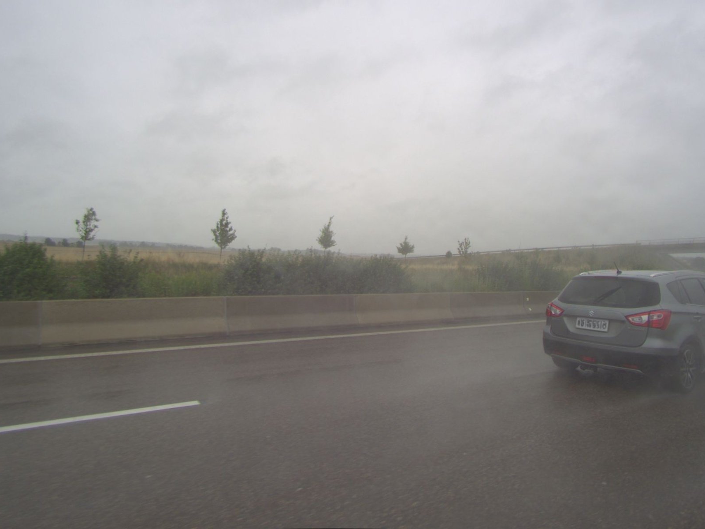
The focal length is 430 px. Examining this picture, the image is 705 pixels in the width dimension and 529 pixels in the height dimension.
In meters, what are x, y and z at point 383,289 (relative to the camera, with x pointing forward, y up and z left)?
(12.51, -0.70, -0.86)

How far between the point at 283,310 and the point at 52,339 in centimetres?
479

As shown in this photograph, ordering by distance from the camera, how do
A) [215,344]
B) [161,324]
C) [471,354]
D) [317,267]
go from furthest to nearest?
[317,267]
[215,344]
[161,324]
[471,354]

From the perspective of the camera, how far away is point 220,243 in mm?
34678

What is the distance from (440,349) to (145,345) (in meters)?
6.14

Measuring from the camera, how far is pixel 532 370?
460 cm

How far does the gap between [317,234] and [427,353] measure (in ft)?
117

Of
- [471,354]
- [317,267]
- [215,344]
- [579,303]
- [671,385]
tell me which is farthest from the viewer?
[317,267]

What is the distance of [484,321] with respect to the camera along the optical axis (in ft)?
16.7

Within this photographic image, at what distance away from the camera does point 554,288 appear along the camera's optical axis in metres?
4.72

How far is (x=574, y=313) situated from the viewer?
4.54 m

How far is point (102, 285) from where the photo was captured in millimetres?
8950

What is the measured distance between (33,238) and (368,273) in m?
8.13

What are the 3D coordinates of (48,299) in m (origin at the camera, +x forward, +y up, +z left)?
(8.07, -0.64, 5.82)

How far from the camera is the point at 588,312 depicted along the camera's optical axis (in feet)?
14.8

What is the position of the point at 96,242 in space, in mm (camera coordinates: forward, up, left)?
(9368, 473, 5658)

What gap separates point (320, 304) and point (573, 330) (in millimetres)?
7414

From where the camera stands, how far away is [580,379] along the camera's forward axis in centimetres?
444

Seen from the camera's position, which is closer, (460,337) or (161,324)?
(460,337)

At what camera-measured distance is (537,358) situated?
4.62 m

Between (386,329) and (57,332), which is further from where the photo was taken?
(386,329)

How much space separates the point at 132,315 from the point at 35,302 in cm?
169

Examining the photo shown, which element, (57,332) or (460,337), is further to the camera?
(57,332)
